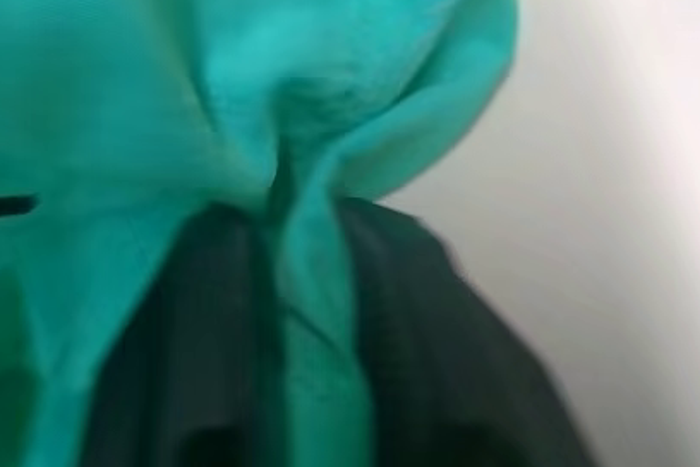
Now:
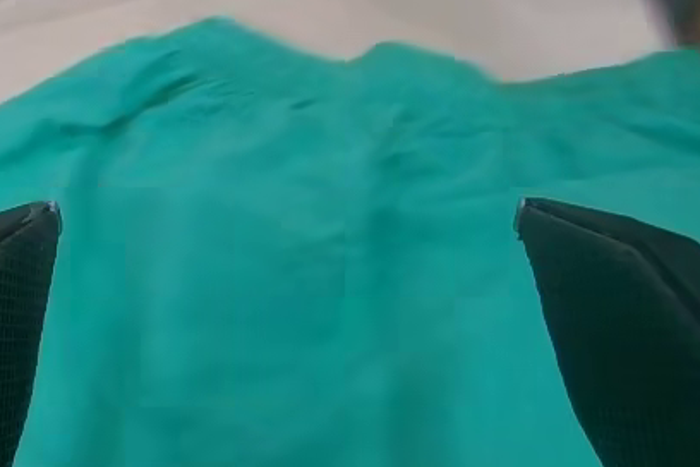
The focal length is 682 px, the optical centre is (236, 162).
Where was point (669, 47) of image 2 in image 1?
out of view
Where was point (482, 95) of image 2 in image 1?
out of view
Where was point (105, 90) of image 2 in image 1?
out of view
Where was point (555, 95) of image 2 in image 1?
out of view
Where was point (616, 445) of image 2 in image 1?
on the gripper
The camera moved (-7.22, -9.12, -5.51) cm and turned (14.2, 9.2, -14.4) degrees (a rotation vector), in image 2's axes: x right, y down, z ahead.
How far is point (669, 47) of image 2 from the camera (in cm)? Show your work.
In image 1: out of view, so can't triangulate
Estimated depth ≈ 28.1 cm
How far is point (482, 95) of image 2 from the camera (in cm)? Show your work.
In image 1: out of view, so can't triangulate
Estimated depth ≈ 25.4 cm
